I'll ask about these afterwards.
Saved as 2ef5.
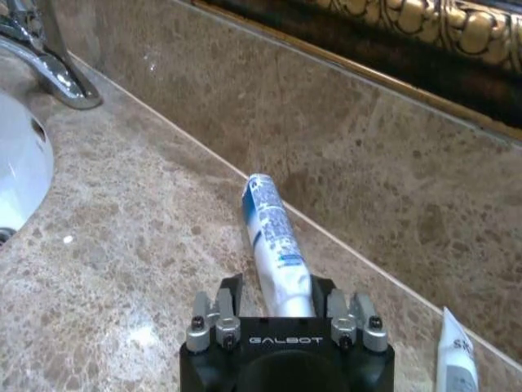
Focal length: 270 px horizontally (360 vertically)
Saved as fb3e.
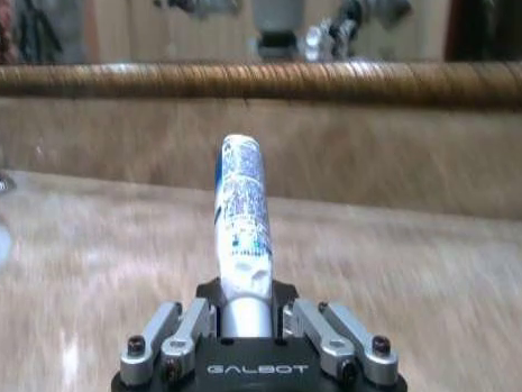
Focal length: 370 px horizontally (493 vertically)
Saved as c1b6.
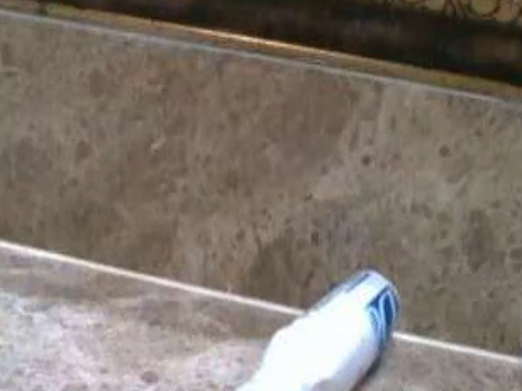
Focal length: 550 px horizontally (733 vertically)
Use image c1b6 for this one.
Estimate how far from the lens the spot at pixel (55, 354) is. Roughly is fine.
About 29 cm from the camera.
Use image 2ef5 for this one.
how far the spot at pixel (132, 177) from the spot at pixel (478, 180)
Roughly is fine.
Just about 32 cm.
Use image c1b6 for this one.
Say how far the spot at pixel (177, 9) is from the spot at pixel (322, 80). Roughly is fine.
Around 10 cm.
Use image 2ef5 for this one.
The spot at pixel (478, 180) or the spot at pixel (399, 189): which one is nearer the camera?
Pretty sure it's the spot at pixel (478, 180).
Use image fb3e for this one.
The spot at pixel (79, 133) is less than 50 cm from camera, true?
No
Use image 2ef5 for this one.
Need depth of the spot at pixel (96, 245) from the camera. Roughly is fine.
It's roughly 23 cm from the lens.
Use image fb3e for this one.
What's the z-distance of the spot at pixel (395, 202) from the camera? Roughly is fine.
Maybe 60 cm.
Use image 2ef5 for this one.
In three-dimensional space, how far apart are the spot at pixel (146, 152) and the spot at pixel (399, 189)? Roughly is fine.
Straight line: 29 cm.
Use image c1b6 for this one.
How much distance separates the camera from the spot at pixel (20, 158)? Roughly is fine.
Depth: 38 cm.
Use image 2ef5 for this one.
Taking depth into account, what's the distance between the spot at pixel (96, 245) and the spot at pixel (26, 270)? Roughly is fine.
Close to 5 cm.
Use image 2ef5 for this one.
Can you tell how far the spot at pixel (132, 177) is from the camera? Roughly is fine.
Maybe 30 cm.
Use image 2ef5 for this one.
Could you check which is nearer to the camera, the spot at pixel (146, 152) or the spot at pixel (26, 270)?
It's the spot at pixel (26, 270).
